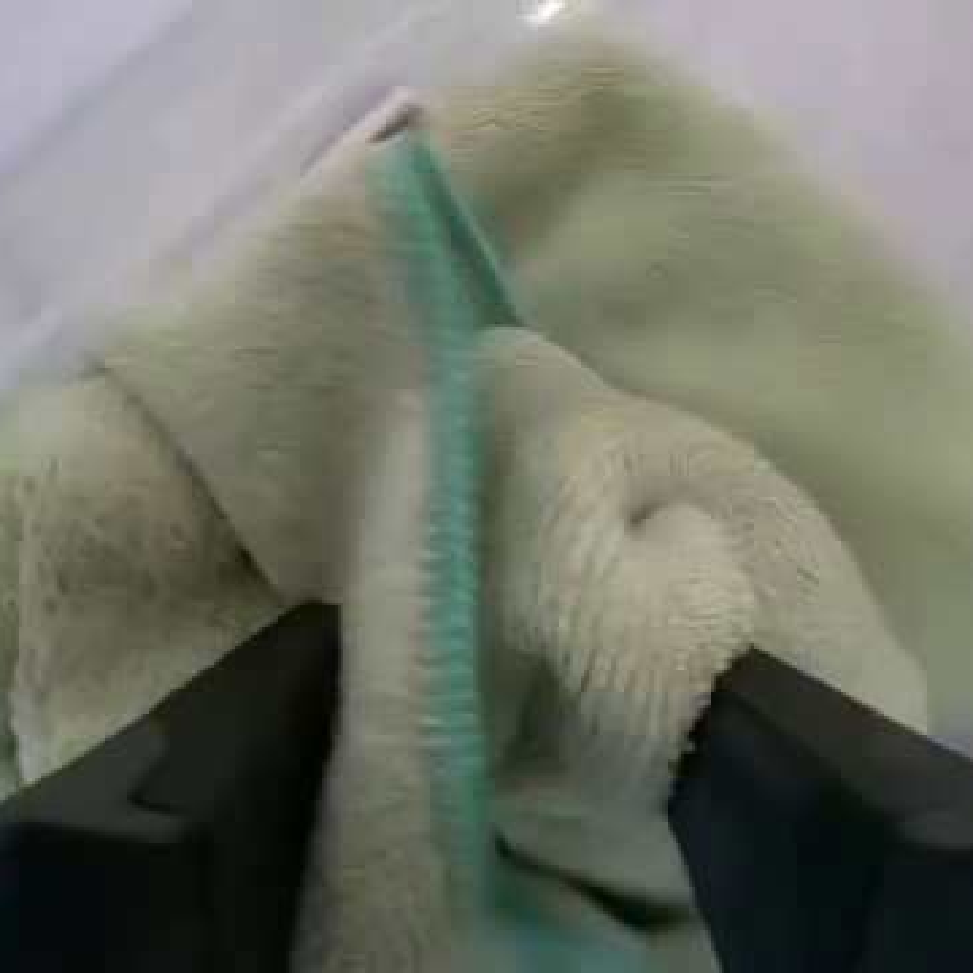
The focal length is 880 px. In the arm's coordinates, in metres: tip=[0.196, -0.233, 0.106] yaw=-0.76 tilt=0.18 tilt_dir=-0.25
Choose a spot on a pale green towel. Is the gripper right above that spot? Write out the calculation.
Pale green towel: at (609, 609)
Going straight down, the gripper lands at: (495, 647)
Error right in the picture ≈ 0.003 m
Error up in the picture ≈ 0.015 m
Picture right, in the arm's axes = (cos(yaw), sin(yaw)) = (cos(-0.76), sin(-0.76)) = (0.725, -0.689)
Picture up, in the arm's axes = (-sin(yaw), cos(yaw)) = (0.689, 0.725)
Move = error right × picture right + error up × picture up = 0.003 × (0.725, -0.689) + 0.015 × (0.689, 0.725) = (0.013, 0.009) m
Goal = tip + move = (0.196, -0.233) + (0.013, 0.009) = (0.209, -0.224) m
Distance to move = √(0.013² + 0.009²) = 0.016 m
Lined up (within 0.02 m)? 0.016 < 0.02, so yes
